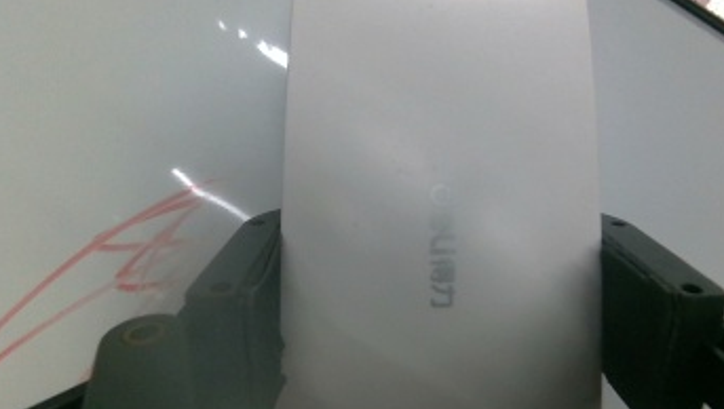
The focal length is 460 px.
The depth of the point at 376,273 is 0.082 meters.
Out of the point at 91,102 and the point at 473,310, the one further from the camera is the point at 91,102.
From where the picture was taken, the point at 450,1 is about 0.088 meters away.
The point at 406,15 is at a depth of 0.088 meters.
